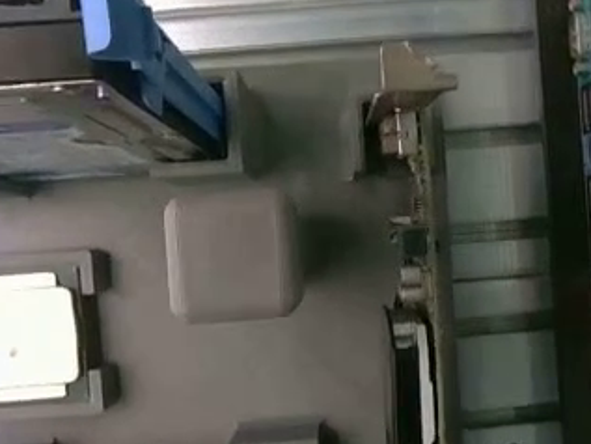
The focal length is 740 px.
Query: Do you think pixel x=207, y=206 or the gpu at x=416, y=370 is closer to the camera?
Result: Pixel x=207, y=206.
Query: How far away does pixel x=524, y=390 sit from the point where this was shot?
Result: About 301 mm.
Query: Give the depth of pixel x=49, y=334 relative to the camera.
Result: About 294 mm.
Query: Is pixel x=506, y=347 more than 500 mm from where the picture was taken? Return a boolean.
Result: False
Query: How far off is pixel x=316, y=120 from the gpu at x=416, y=370?
Result: About 123 mm.
Query: Could you tell me how far apart pixel x=506, y=347 and pixel x=388, y=224 really are?
Result: About 73 mm.
Query: Which has the larger depth value, pixel x=316, y=120 or pixel x=146, y=75?
Result: Pixel x=316, y=120.
Query: Where along the depth axis is pixel x=388, y=224, counting from the camera?
Result: About 302 mm.
